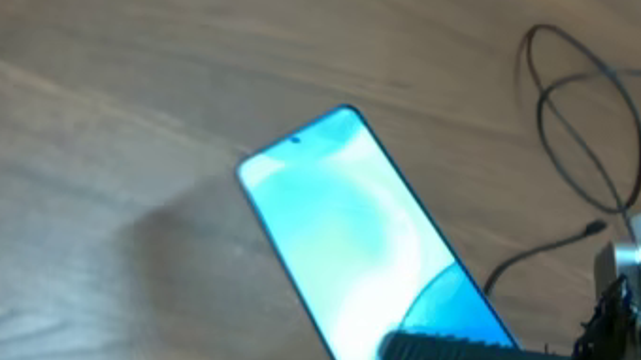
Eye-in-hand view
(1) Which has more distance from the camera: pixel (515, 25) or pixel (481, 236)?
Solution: Pixel (515, 25)
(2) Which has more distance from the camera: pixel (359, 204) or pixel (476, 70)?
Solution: Pixel (476, 70)
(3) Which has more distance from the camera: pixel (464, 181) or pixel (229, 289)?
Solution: Pixel (464, 181)
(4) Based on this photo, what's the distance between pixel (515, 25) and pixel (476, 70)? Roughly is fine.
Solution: 0.10 m
